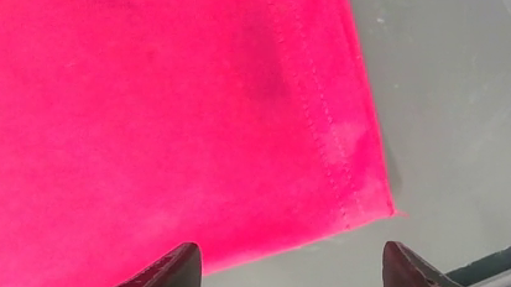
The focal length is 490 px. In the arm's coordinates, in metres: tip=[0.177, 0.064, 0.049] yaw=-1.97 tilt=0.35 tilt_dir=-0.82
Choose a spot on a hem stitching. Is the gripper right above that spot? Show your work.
Hem stitching: pixel (322, 120)
Where the gripper would land: (276, 182)
Offset right in the picture ~ 0.017 m
Offset up in the picture ~ 0.024 m
Picture right, in the arm's axes = (cos(yaw), sin(yaw)) = (cos(-1.97), sin(-1.97)) = (-0.389, -0.921)
Picture up, in the arm's axes = (-sin(yaw), cos(yaw)) = (0.921, -0.389)
Move = offset right * picture right + offset up * picture up = 0.017 * (-0.389, -0.921) + 0.024 * (0.921, -0.389) = (0.015, -0.025) m
Goal = tip + move = (0.177, 0.064) + (0.015, -0.025) = (0.192, 0.039) m
Distance to move = sqrt(0.015**2 + (-0.025)**2) = 0.029 m
Lined up (within 0.02 m)? 0.029 >= 0.02, so no
